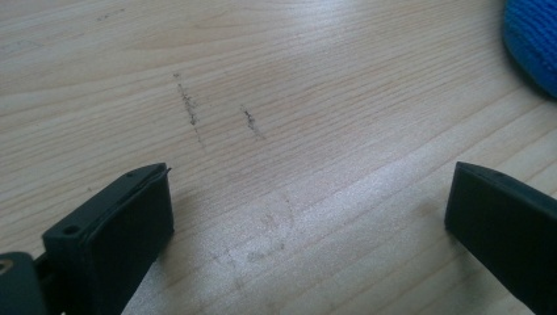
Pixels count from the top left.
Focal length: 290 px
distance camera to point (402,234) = 94 mm
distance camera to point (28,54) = 131 mm
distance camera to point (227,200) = 100 mm
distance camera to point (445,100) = 118 mm
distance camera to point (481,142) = 109 mm
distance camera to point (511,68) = 126 mm
